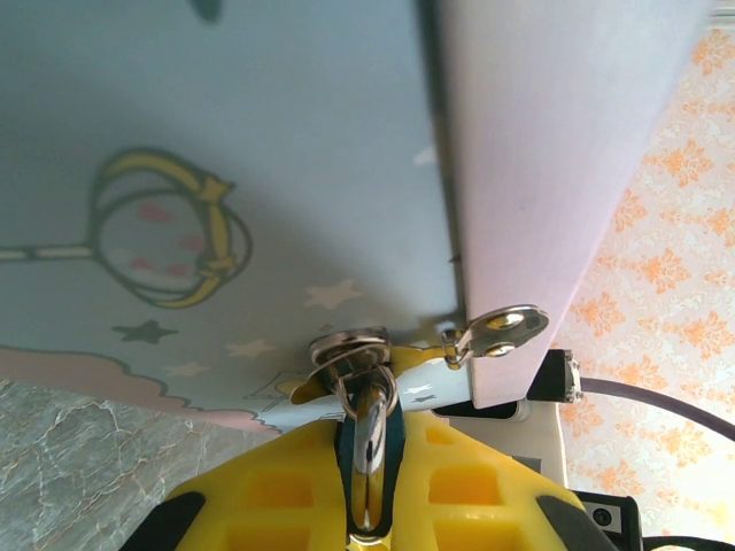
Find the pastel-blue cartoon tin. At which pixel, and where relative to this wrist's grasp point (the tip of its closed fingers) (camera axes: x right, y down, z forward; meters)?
(231, 138), offset (-0.012, -0.046, -0.057)

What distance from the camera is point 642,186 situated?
1.952 ft

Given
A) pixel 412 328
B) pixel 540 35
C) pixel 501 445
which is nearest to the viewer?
pixel 540 35

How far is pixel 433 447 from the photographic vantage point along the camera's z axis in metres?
0.08

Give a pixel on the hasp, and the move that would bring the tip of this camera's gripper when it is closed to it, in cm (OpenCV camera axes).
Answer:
(350, 346), offset (-0.3, -2.4, -2.6)

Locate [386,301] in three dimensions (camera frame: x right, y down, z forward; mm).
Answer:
(3, 3, 61)

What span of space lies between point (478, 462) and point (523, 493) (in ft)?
0.03

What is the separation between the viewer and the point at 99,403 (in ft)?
0.47

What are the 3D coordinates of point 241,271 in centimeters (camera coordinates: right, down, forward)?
(-1.4, -0.1, 5.1)

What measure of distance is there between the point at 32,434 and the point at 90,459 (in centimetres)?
2.5

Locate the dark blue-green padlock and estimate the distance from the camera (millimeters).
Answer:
(393,463), 73 millimeters

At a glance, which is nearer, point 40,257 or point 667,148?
point 40,257

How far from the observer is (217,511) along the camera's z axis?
0.193 ft

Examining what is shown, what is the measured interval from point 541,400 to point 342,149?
184 millimetres

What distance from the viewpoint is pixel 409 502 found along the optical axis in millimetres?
61

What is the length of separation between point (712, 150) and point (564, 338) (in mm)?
300

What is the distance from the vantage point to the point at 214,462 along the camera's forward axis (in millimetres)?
211

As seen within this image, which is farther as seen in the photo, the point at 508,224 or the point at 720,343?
the point at 720,343

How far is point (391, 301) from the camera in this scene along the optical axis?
61 mm

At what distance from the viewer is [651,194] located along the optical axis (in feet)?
1.94
